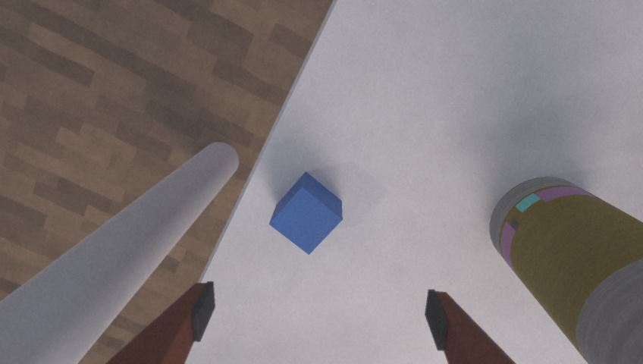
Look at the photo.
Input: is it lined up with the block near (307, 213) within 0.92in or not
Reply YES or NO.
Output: YES
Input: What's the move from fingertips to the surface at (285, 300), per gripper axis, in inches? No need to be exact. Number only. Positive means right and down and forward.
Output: [-1, 3, 4]
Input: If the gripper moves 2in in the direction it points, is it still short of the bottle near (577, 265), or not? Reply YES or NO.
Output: NO
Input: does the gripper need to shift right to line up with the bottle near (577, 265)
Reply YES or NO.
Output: YES
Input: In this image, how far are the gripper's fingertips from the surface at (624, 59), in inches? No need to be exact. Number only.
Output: 8
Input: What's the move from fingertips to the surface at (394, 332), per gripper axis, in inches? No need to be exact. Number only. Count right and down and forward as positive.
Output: [2, 4, 4]
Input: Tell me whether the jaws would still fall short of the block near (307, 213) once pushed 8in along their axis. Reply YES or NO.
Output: NO
